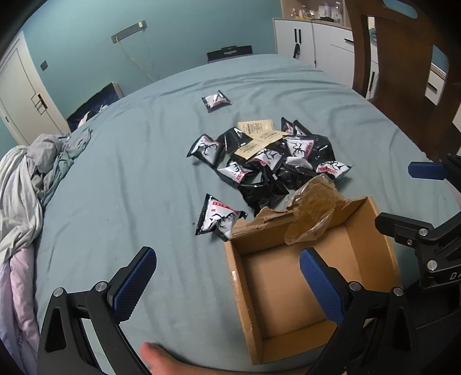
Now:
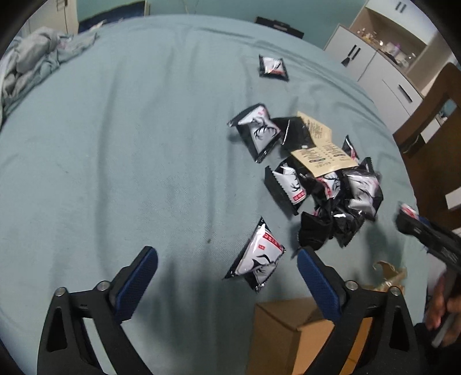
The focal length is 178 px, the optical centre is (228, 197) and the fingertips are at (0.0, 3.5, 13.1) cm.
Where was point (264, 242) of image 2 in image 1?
[214, 207]
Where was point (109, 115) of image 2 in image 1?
[123, 181]
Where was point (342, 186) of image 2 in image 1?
[283, 151]
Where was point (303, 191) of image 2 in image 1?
[243, 171]
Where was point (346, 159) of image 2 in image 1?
[275, 136]
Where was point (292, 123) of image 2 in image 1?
[227, 134]
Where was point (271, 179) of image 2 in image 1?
[220, 174]
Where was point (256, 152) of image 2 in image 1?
[211, 164]
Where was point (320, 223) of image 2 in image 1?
[256, 186]
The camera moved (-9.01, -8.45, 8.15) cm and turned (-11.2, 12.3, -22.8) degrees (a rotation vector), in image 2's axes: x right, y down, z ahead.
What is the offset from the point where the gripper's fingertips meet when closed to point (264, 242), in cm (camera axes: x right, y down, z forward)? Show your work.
Match in image 1: (214, 207)
Lens distortion: small
Without the rotation = (214, 207) rotated by (11.2, -12.3, 22.8) degrees = (179, 158)
Shift in x = 179 - 264 = -85 px
Pixels from centre = 179 - 228 = -49 px
Depth = (focal length · move right - pixels from centre · move ahead) / shift = (178 · (-9.01) - (-49) · 8.15) / (-85) = (-1603.78 - (-399.35)) / (-85) = -1204.43 / (-85) = 14.2 cm
Right of the camera = (x - centre x) · depth / focal length = (264 - 228) · 14.2 / 178 = 2.9 cm
Down from the camera = (y - centre y) · depth / focal length = (242 - 197) · 14.2 / 178 = 3.6 cm
From the fingertips = (right, down, depth) - fingertips = (2.9, 3.6, 14.2) - (0.0, 3.5, 13.1) = (2.9, 0.1, 1.1) cm
If I closed now, would that point be between the fingertips? maybe
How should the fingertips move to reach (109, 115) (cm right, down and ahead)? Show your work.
Match in image 1: (123, 181)
Lens distortion: too large to triangulate
Depth by eye ≈ 18.3 cm
Right of the camera ≈ -16.3 cm
Down from the camera ≈ -11.2 cm
From the fingertips = (right, down, depth) - fingertips = (-16.3, -11.2, 18.3) - (0.0, 3.5, 13.1) = (-16.3, -14.7, 5.2) cm
If I closed now, would that point be between the fingertips? no
